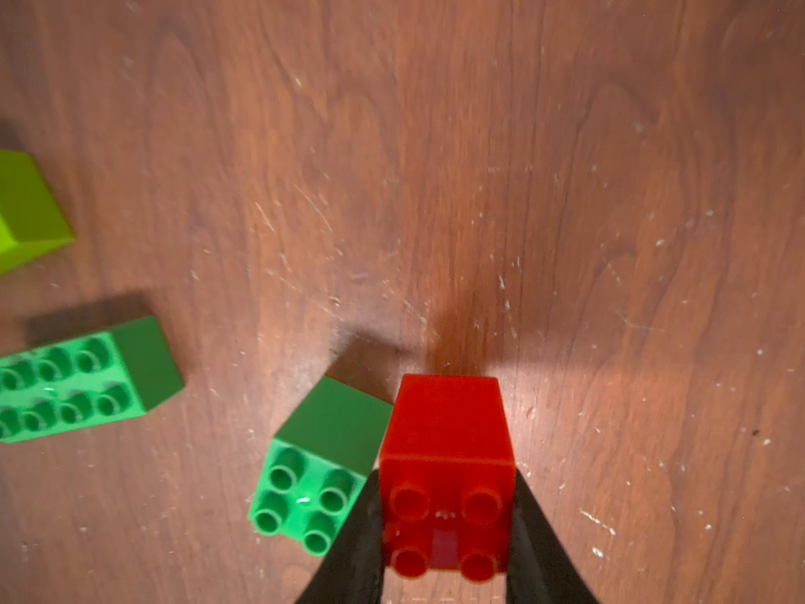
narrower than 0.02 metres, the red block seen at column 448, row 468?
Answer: no
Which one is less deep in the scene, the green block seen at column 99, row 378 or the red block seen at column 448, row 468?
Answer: the red block
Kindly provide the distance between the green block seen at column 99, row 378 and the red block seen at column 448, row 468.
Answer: 0.133 metres
